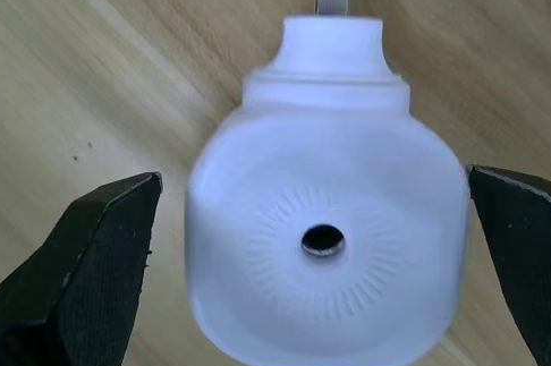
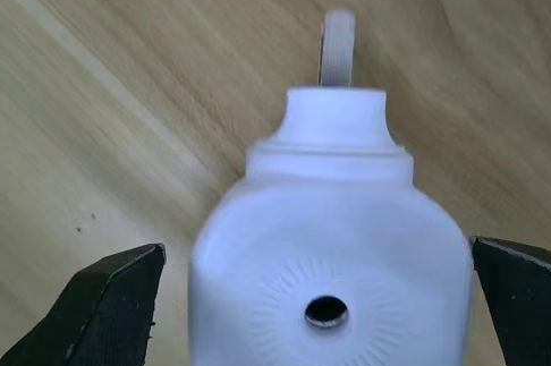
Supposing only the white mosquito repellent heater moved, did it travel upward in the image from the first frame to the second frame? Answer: no
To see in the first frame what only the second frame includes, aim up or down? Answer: up
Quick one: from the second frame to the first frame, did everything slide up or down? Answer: up
